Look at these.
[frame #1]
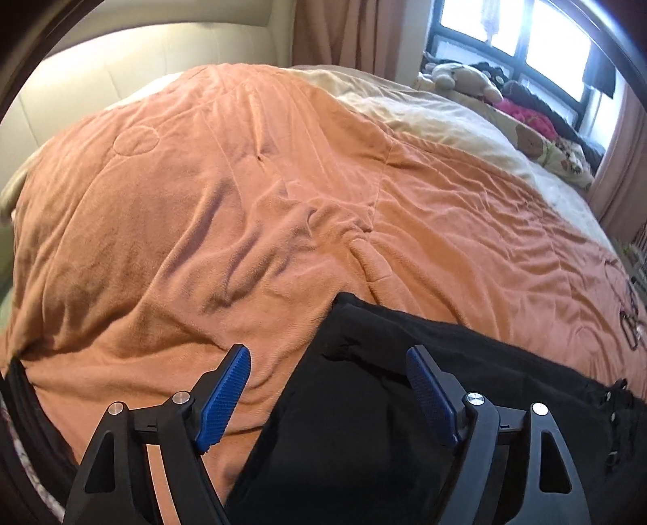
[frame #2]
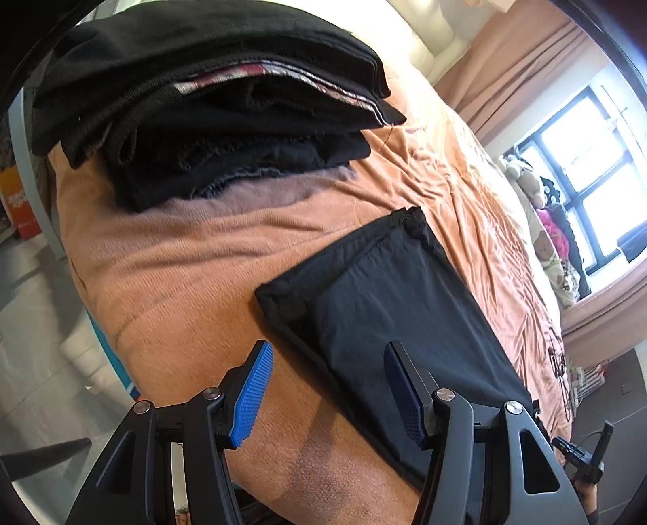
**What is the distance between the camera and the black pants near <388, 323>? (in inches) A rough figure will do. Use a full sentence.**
The depth of the black pants near <388, 323> is 7 in.

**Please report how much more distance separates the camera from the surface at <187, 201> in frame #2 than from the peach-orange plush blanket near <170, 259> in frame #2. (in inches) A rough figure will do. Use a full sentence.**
Seen from the camera, the surface at <187, 201> in frame #2 lies further off than the peach-orange plush blanket near <170, 259> in frame #2 by about 1 in.

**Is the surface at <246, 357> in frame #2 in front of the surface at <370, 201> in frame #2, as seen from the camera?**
Yep

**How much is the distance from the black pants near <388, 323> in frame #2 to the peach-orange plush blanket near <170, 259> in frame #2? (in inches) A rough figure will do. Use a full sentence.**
The black pants near <388, 323> in frame #2 and the peach-orange plush blanket near <170, 259> in frame #2 sit about 6 in from each other.

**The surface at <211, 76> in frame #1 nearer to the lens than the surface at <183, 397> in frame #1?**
Nope

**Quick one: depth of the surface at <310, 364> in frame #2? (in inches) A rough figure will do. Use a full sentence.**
The depth of the surface at <310, 364> in frame #2 is 5 in.

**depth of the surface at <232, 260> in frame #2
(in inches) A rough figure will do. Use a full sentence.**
The estimated depth of the surface at <232, 260> in frame #2 from the camera is 6 in.

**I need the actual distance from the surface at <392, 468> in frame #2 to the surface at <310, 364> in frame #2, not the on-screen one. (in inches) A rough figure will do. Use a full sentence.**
Measured point to point, the surface at <392, 468> in frame #2 and the surface at <310, 364> in frame #2 are 4 in apart.

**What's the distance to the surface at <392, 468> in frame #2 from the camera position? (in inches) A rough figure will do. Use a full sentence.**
In camera coordinates, the surface at <392, 468> in frame #2 has a depth of 5 in.

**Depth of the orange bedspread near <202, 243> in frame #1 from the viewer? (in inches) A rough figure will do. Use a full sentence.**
The orange bedspread near <202, 243> in frame #1 is at a depth of 8 in.

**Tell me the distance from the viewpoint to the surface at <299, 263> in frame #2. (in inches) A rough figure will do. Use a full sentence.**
The camera depth at the surface at <299, 263> in frame #2 is 7 in.

